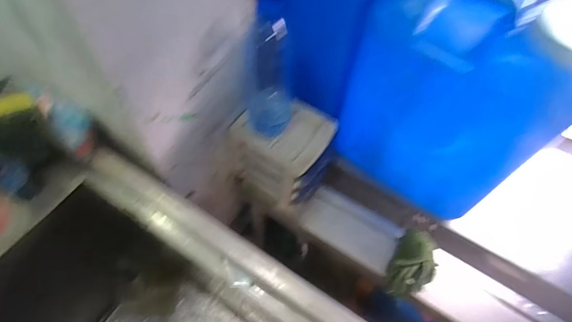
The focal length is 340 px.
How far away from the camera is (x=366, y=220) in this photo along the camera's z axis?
0.760 meters

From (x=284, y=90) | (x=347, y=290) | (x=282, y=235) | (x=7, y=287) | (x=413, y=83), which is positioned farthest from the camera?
(x=347, y=290)

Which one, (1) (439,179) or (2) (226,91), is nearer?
(2) (226,91)

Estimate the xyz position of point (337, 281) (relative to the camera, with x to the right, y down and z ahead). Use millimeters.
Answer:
(201, 466, 1330)

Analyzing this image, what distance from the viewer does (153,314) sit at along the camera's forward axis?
0.781 metres

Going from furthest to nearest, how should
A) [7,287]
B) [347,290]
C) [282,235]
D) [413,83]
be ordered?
[347,290], [282,235], [7,287], [413,83]

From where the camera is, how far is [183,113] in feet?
1.630

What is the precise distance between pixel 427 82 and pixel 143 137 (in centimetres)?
42.0

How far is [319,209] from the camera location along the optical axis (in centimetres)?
76.8

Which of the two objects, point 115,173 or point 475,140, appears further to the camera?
point 475,140

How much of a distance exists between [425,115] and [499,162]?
14.3cm

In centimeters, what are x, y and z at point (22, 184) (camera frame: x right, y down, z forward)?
(-36.3, 3.2, 47.1)

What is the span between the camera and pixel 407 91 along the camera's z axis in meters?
0.561

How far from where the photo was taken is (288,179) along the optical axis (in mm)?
644

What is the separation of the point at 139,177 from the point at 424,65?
1.473 feet

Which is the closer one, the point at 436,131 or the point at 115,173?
the point at 115,173

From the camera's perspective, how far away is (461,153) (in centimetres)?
57.7

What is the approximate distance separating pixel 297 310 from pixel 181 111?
1.014 ft

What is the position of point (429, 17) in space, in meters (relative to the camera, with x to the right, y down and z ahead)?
(0.207, -0.208, 0.497)

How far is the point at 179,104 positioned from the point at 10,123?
210 millimetres

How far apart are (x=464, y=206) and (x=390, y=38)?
36.6 centimetres

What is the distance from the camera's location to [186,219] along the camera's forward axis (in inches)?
17.93

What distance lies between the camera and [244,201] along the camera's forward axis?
0.897 meters
